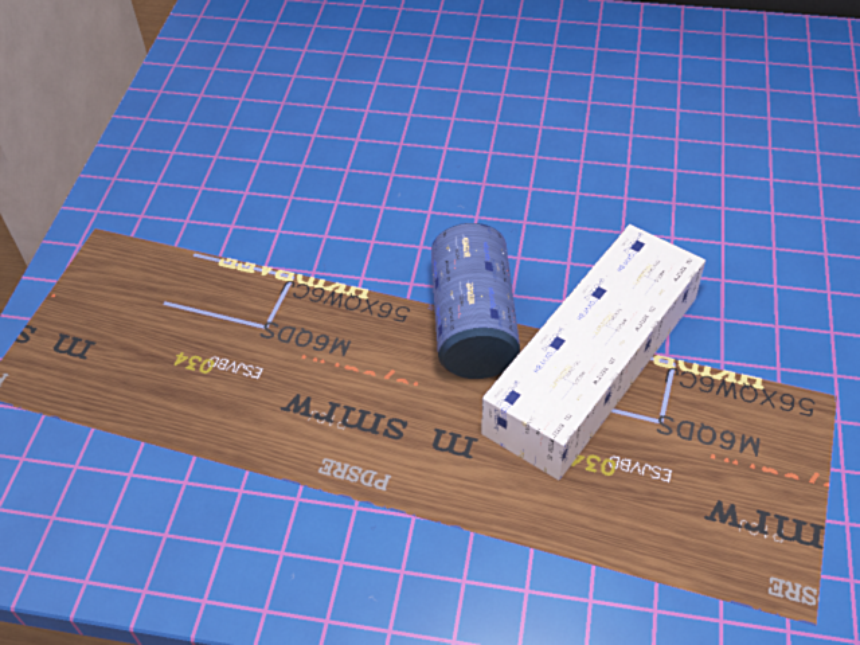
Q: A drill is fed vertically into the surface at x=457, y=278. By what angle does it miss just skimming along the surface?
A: 65 deg
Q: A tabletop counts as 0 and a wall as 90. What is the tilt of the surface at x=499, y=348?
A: 90 deg
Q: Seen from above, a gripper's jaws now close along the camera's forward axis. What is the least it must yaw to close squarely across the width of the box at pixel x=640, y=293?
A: 53 deg
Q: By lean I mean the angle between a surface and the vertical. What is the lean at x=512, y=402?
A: 90 deg
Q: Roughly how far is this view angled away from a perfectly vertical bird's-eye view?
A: 39 deg
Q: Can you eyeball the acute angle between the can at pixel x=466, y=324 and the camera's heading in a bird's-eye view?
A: 1 deg
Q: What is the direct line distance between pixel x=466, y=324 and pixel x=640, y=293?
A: 14.7cm
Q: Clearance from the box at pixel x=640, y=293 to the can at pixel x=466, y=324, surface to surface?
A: 0.8cm
